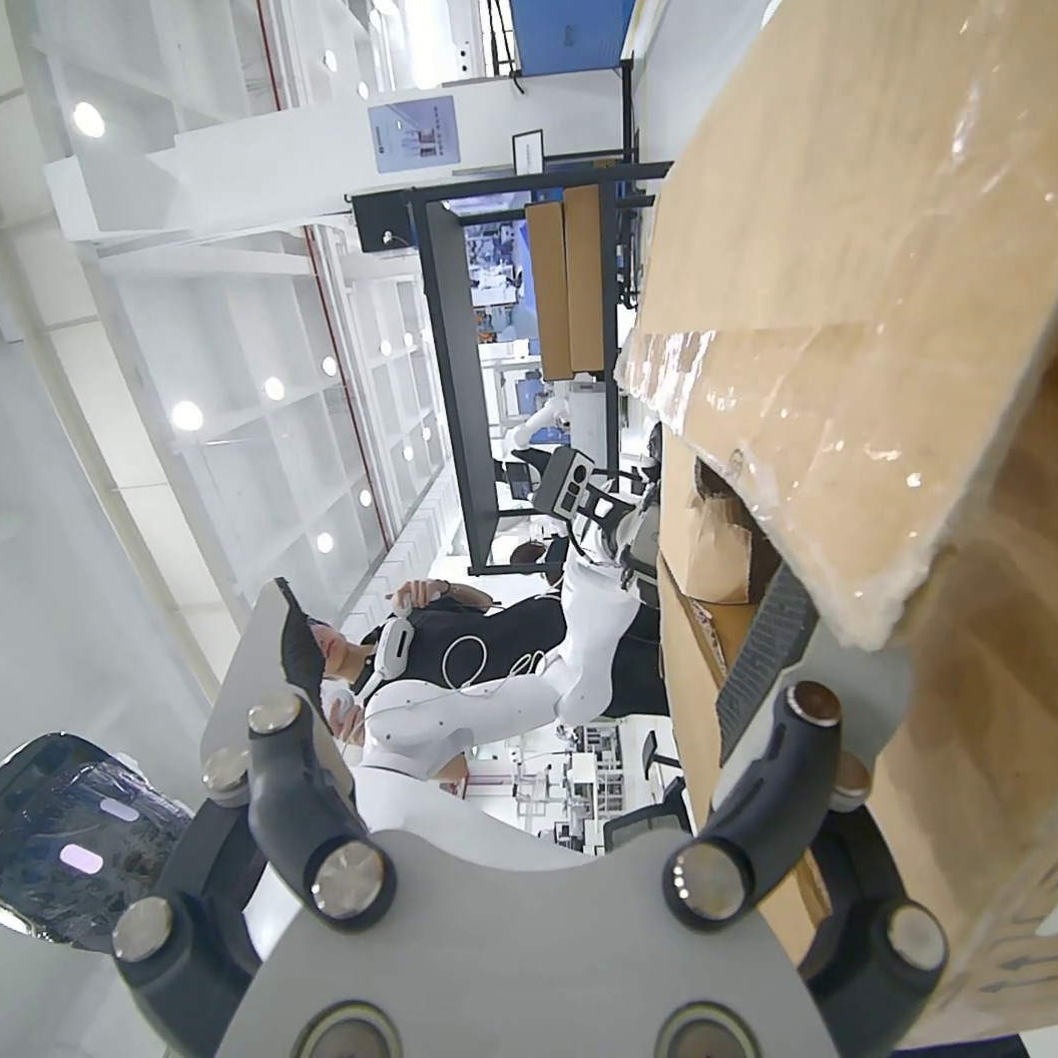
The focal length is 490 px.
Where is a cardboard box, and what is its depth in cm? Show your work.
Pixel: (546, 229)
Edges: (543, 202), (558, 380)
Size in pixels = √((558 − 543)² + (380 − 202)²) = 179 px
True size ≈ 31.5 cm
Depth = focal length × true size ÷ size in pixels = 490 × 31.5 ÷ 179 = 86.2 cm
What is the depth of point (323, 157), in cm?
325.9
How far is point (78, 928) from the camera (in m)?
0.401
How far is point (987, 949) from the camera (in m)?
0.096
